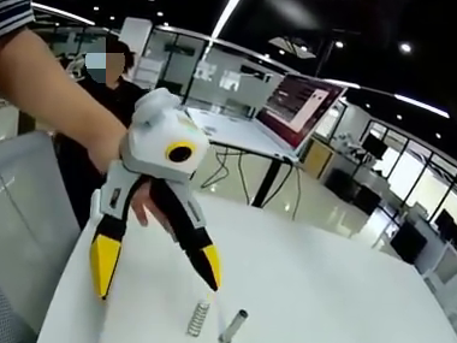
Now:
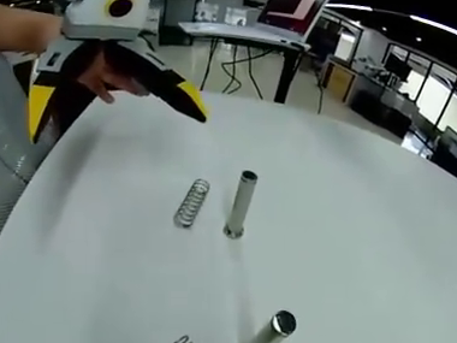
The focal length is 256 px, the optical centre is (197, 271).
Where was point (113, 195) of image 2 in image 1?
[140, 301]
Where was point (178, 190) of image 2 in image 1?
[186, 304]
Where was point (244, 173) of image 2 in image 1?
[240, 312]
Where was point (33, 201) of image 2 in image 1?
[72, 291]
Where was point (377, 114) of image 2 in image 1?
[348, 192]
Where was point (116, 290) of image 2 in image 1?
out of view
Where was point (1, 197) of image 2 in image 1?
[39, 277]
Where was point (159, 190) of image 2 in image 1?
[173, 302]
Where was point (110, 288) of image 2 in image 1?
out of view
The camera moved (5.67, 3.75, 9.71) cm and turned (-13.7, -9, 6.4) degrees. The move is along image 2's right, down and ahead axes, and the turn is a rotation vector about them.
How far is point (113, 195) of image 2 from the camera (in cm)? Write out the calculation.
Same point in image 1: (140, 301)
Lens distortion: too large to triangulate
Depth by eye: about 22.1 cm
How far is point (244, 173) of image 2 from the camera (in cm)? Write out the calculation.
Same point in image 1: (240, 312)
Lens distortion: too large to triangulate
Depth by eye: about 16.2 cm
